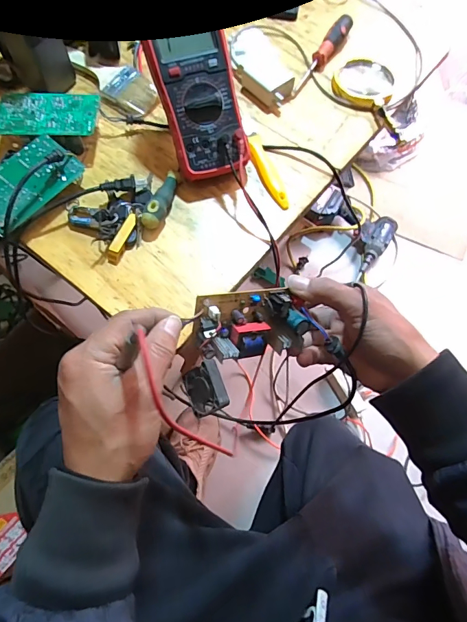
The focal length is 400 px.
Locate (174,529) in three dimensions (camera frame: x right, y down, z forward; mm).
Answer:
(-60, 222, 401)

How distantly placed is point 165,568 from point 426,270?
1.081 m

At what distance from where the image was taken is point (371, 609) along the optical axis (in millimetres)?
410

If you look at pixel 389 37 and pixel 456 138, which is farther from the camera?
pixel 456 138

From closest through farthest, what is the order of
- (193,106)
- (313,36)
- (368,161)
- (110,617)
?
(110,617)
(193,106)
(313,36)
(368,161)

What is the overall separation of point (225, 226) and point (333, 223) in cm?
67.9

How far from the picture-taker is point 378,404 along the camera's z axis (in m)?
0.353

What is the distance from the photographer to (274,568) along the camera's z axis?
16.44 inches

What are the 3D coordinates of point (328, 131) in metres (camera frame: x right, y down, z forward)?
(0.129, -0.243, 0.535)

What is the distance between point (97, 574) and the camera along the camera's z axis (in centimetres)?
24.6

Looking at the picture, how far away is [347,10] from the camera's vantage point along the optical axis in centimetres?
62.8

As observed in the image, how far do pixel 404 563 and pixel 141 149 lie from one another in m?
0.599

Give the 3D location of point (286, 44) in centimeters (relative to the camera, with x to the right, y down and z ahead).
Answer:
(7.9, -40.2, 59.7)

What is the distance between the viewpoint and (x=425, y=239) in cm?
112.7

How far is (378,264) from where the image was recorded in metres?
1.071

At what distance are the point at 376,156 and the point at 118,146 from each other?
2.929ft

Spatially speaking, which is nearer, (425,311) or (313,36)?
(313,36)

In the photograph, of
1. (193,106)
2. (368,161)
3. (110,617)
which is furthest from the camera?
(368,161)

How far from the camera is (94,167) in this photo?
1.654ft

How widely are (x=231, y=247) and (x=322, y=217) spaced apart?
662mm

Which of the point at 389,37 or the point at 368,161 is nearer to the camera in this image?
the point at 389,37

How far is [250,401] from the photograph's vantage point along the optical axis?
93.8 cm

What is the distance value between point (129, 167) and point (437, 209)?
38.39 inches
